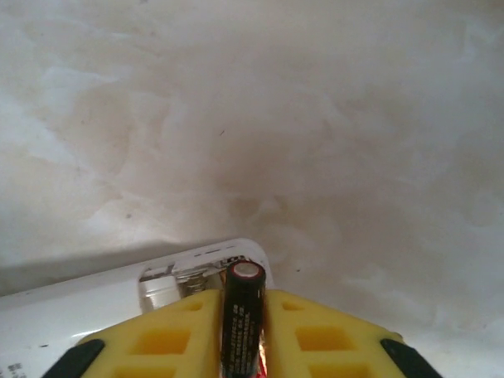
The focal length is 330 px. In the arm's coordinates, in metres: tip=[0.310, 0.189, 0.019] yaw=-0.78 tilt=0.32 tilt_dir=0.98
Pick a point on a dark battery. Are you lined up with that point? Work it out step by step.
Dark battery: at (242, 312)
Going straight down, the gripper lands at: (242, 305)
Error right in the image ≈ 0.000 m
Error up in the image ≈ 0.006 m (measured parallel to the ground, though from here the point appears below the landing spot)
Image right, in the arm's axes = (cos(yaw), sin(yaw)) = (cos(-0.78), sin(-0.78)) = (0.711, -0.703)
Image up, in the arm's axes = (-sin(yaw), cos(yaw)) = (0.703, 0.711)
Move = error right · image right + error up · image up = 0.000 · (0.711, -0.703) + 0.006 · (0.703, 0.711) = (0.004, 0.004) m
Goal = tip + move = (0.310, 0.189) + (0.004, 0.004) = (0.314, 0.193) m
Length of the move = √(0.004² + 0.004²) = 0.006 m
Lined up (within 0.02 m)? 0.006 < 0.02, so yes
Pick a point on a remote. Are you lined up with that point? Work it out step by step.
Remote: at (75, 312)
Going straight down, the gripper lands at: (242, 305)
Error right in the image ≈ -0.046 m
Error up in the image ≈ 0.000 m
Image right, in the arm's axes = (cos(yaw), sin(yaw)) = (cos(-0.78), sin(-0.78)) = (0.711, -0.703)
Image up, in the arm's axes = (-sin(yaw), cos(yaw)) = (0.703, 0.711)
Move = error right · image right + error up · image up = -0.046 · (0.711, -0.703) + 0.000 · (0.703, 0.711) = (-0.033, 0.032) m
Goal = tip + move = (0.310, 0.189) + (-0.033, 0.032) = (0.277, 0.221) m
Length of the move = √((-0.033)² + 0.032²) = 0.046 m
Lined up (within 0.02 m)? 0.046 ≥ 0.02, so no
